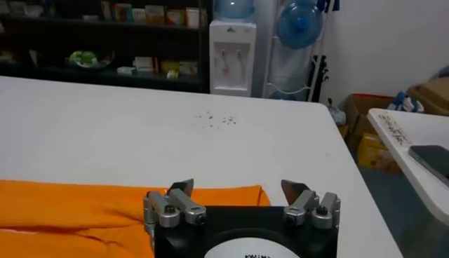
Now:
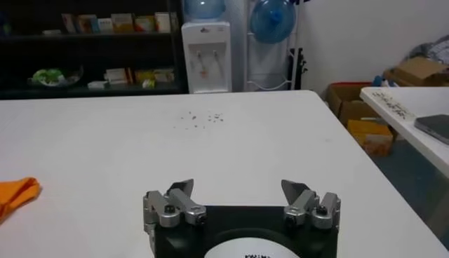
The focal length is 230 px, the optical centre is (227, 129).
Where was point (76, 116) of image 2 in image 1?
[108, 103]
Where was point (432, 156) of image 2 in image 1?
[416, 183]
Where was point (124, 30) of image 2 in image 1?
[155, 21]
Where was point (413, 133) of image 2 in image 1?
[405, 160]
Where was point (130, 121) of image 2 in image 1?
[154, 114]
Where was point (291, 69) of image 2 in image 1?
[312, 76]
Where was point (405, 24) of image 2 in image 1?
[438, 42]
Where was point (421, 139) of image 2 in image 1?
[410, 165]
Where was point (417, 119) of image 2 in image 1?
[411, 147]
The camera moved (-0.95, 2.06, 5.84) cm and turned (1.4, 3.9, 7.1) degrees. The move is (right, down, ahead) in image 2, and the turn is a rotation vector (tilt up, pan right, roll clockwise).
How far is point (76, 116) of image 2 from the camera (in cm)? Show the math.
Same point in image 1: (108, 103)
Lens distortion: small
With the camera's turn undone = (108, 103) rotated by (-1.4, -3.9, -7.1) degrees = (86, 124)
Parallax in x = 86 − 76 = 10 px
Pixels from centre = 86 − 227 = -141 px
Depth = (focal length × move right − pixels from centre × move ahead) / parallax = (230 × (-0.95) − (-141) × 5.84) / 10 = (-218.5 − (-823.44)) / 10 = 604.94 / 10 = 60.5 cm
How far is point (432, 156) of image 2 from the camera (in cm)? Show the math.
Same point in image 1: (416, 183)
Lens distortion: small
With the camera's turn undone = (416, 183) rotated by (-1.4, -3.9, -7.1) degrees = (397, 164)
Parallax in x = 397 − 432 = -35 px
Pixels from centre = 397 − 227 = 170 px
Depth = (focal length × move right − pixels from centre × move ahead) / parallax = (230 × (-0.95) − 170 × 5.84) / (-35) = (-218.5 − 992.8) / (-35) = -1211.3 / (-35) = 34.6 cm
